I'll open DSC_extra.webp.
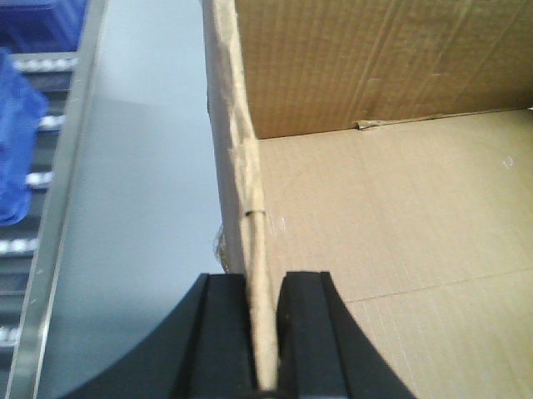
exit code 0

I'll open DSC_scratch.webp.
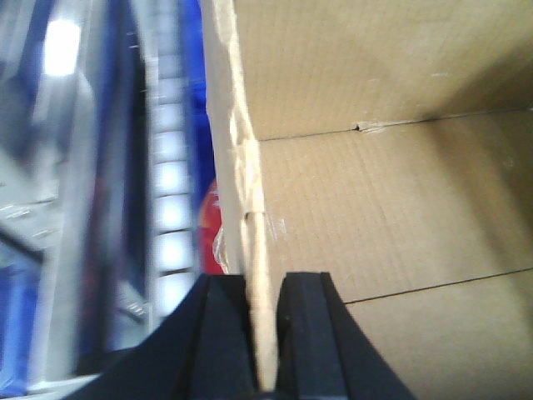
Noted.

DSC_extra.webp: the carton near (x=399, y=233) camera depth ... 312 mm
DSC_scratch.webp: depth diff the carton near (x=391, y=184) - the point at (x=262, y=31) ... 88 mm
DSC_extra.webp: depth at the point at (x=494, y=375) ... 272 mm
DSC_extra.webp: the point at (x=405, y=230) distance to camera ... 313 mm
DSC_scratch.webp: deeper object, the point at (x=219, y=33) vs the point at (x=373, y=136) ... the point at (x=373, y=136)
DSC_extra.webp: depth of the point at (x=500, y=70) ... 333 mm
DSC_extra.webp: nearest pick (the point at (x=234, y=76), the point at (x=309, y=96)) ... the point at (x=234, y=76)
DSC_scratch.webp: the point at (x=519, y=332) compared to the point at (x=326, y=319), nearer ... the point at (x=326, y=319)
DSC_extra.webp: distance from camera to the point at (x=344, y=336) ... 84 mm
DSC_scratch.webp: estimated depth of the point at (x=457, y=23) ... 283 mm
